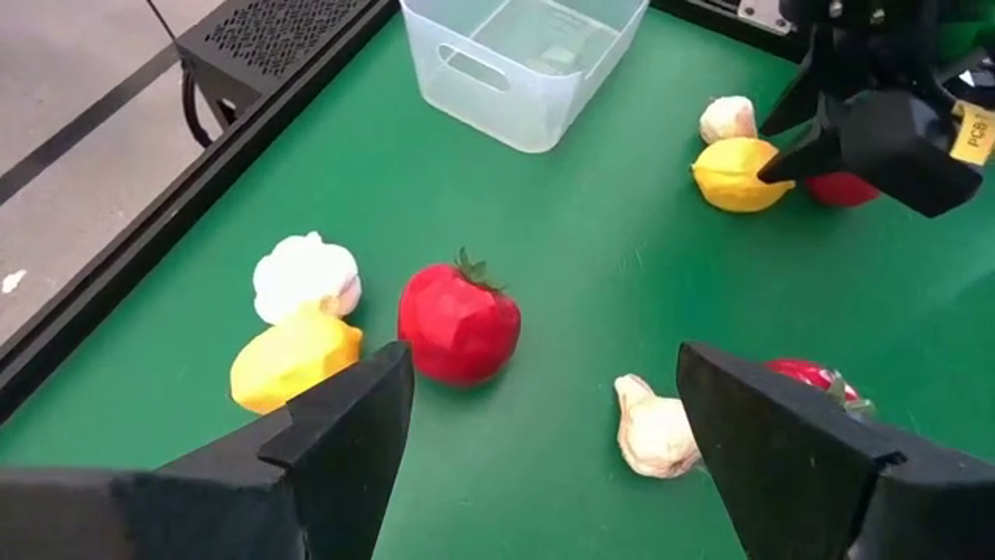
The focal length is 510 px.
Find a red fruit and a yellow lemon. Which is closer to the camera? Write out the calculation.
Red fruit: at (457, 316), depth ≈ 25.8 cm
Yellow lemon: at (726, 165), depth ≈ 36.0 cm
Compare the depths: 25.8 < 36.0
Closer to the camera: red fruit
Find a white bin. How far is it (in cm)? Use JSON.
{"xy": [516, 75], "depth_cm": 32.7}
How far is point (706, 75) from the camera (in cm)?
45.4
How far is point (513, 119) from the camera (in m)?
0.366
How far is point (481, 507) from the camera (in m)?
0.277
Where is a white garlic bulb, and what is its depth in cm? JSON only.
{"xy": [661, 453], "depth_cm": 26.1}
